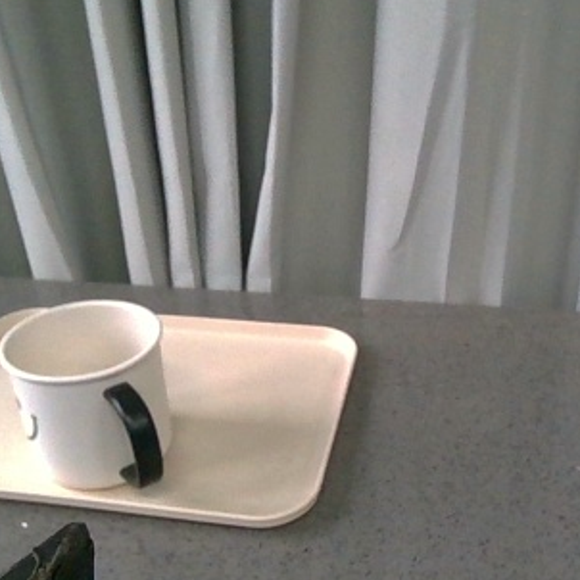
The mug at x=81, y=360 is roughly eighty-three millimetres across.
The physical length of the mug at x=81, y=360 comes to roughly one hundred twenty-three millimetres.
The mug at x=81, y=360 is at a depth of five hundred three millimetres.
